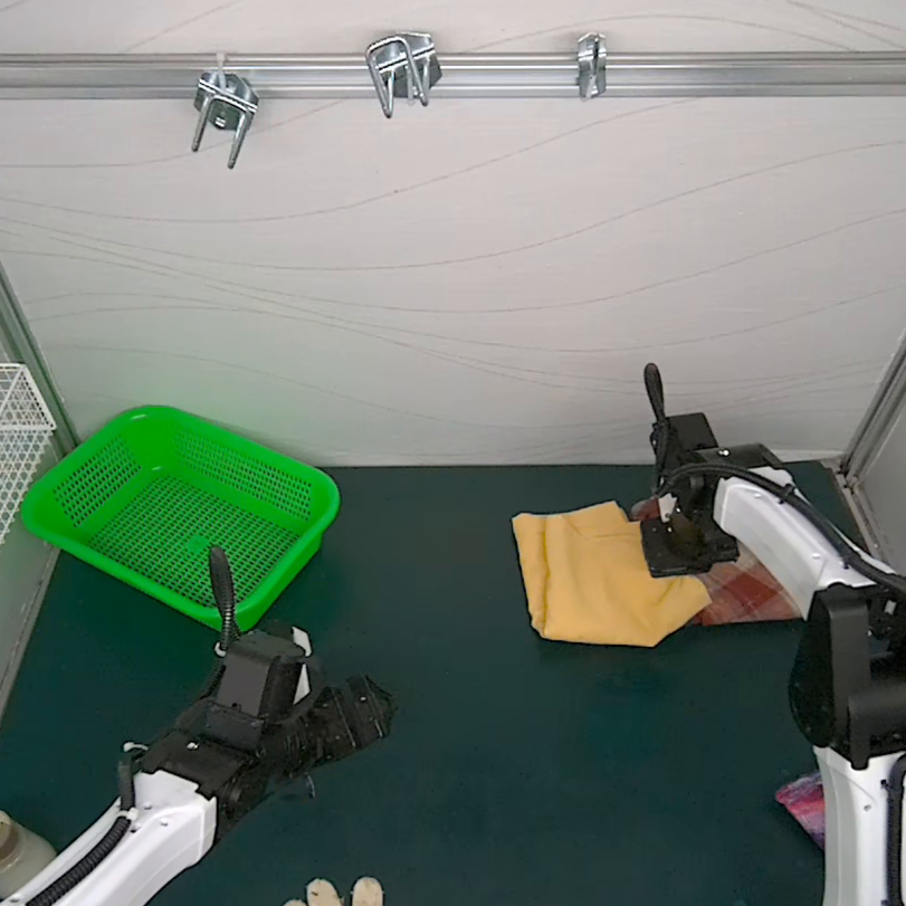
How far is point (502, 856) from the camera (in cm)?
88.0
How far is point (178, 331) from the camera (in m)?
1.071
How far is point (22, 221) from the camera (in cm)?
96.8
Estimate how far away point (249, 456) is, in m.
1.143
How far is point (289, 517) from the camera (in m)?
1.161
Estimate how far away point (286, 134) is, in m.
0.885
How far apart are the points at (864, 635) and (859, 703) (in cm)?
5.3
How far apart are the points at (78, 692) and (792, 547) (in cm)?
82.9
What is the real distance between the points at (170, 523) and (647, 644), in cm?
67.9
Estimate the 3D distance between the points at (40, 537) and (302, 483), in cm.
33.9
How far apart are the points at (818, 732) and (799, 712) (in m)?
0.023
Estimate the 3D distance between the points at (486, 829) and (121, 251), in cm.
80.5
